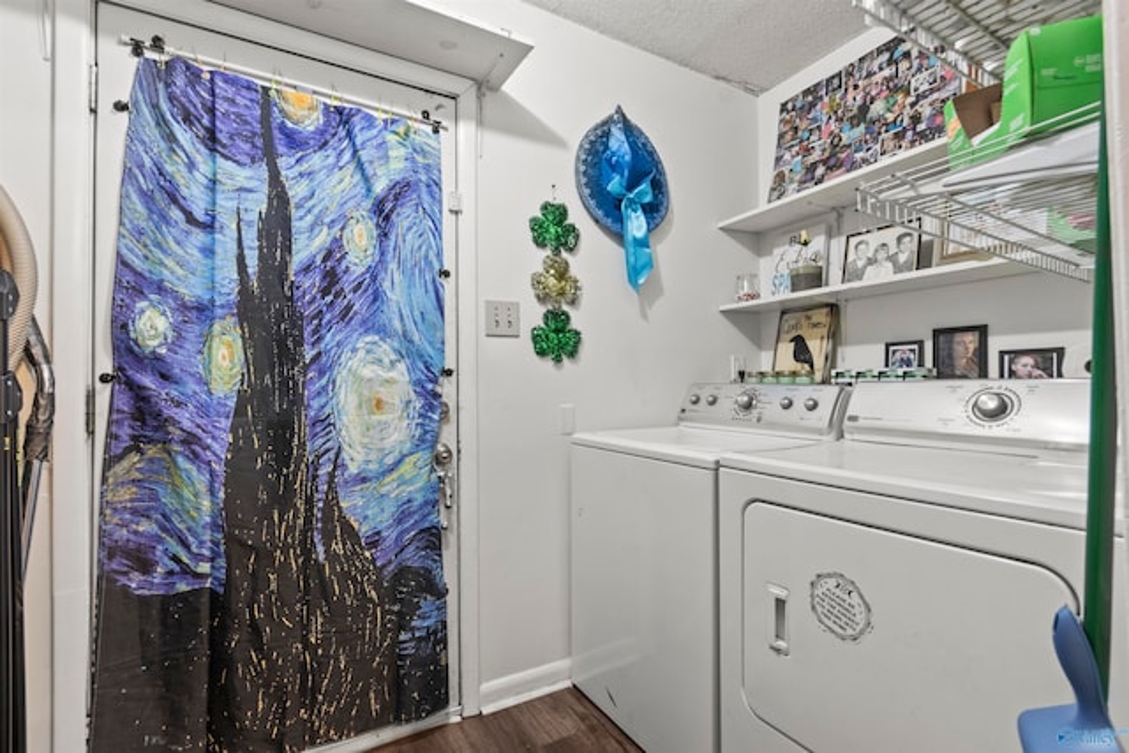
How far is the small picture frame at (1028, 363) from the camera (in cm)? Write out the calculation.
Endpoints: (998, 365), (1063, 362)
Real size ≈ 19.9 cm
Size in the image = √((1063 - 998)² + (365 - 362)²) = 65 px
Focal length ≈ 530 px
Depth = focal length · real size / size in the image = 530 · 19.9 / 65 = 162.3 cm
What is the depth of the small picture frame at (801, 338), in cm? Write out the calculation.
Endpoints: (818, 304), (818, 381)
Real size ≈ 32.9 cm
Size in the image = 381 - 304 = 77 px
Depth = focal length · real size / size in the image = 530 · 32.9 / 77 = 226.5 cm
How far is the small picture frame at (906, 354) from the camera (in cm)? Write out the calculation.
Endpoints: (884, 354), (924, 354)
Real size ≈ 14.5 cm
Size in the image = 924 - 884 = 40 px
Depth = focal length · real size / size in the image = 530 · 14.5 / 40 = 192.1 cm
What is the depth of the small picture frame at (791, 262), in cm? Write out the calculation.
Endpoints: (826, 224), (765, 292)
Real size ≈ 39.7 cm
Size in the image = √((826 - 765)² + (292 - 224)²) = 91 px
Depth = focal length · real size / size in the image = 530 · 39.7 / 91 = 231.2 cm
